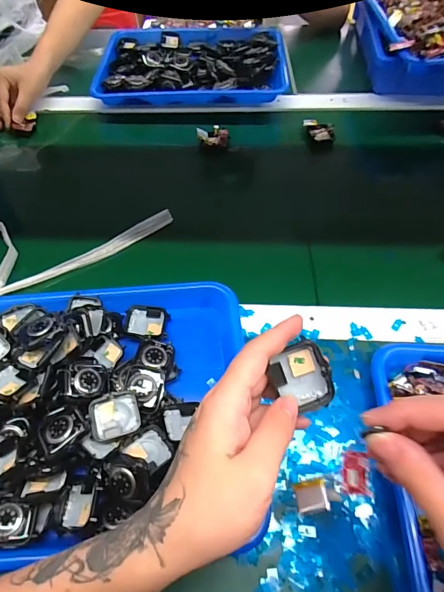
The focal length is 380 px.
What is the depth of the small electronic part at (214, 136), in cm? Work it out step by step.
Edge pixels: (196, 136), (229, 136)
Physical size ≈ 5.1 cm
Size in the image = 229 - 196 = 33 px
Depth = focal length * physical size / size in the image = 380 * 5.1 / 33 = 58.7 cm
